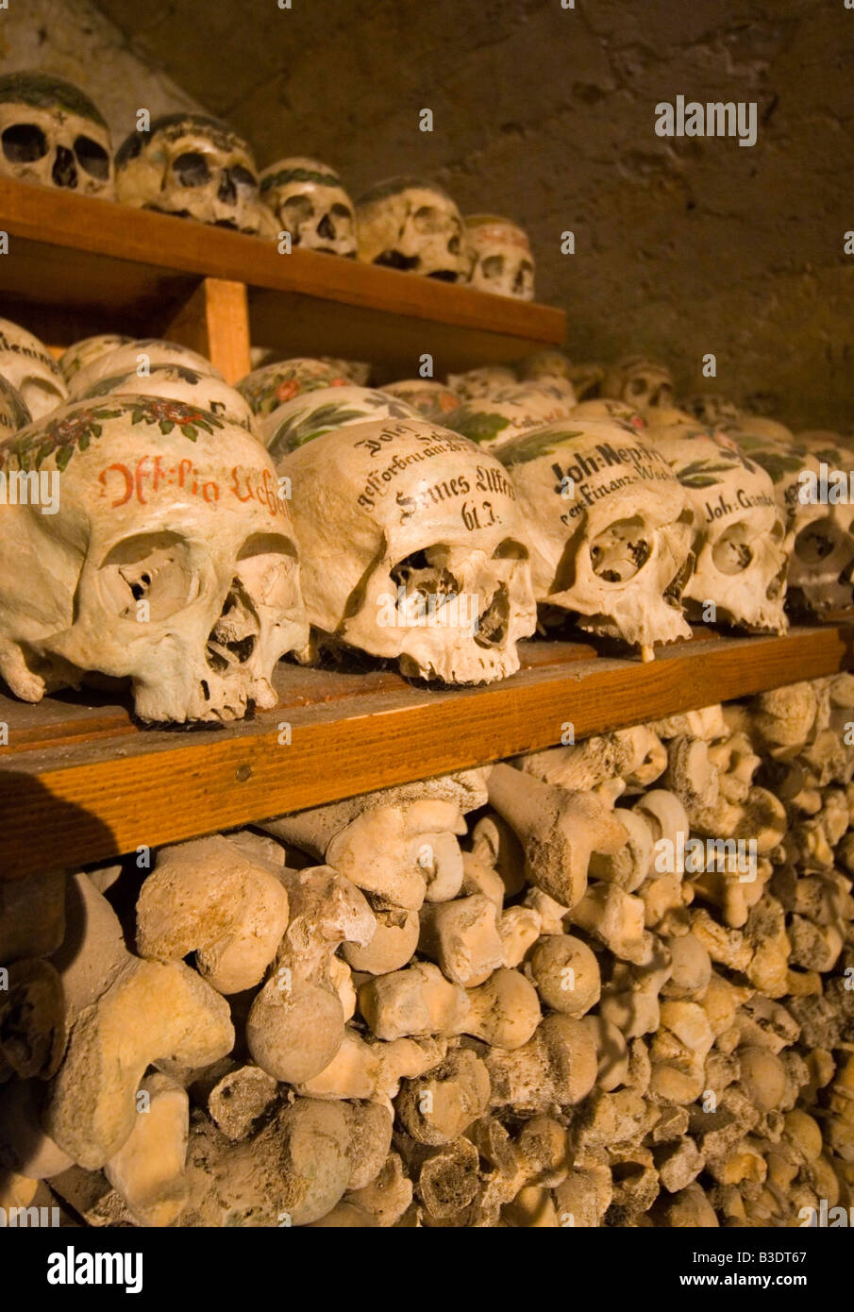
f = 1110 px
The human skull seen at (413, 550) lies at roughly 23.5 inches from the camera.
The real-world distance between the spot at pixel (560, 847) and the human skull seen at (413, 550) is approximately 7.6 inches.
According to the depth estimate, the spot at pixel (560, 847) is 25.4 inches from the camera.
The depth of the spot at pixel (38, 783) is 16.9 inches.
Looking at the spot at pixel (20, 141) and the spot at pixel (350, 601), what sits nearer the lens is the spot at pixel (350, 601).
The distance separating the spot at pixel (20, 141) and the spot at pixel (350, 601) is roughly 17.9 inches.
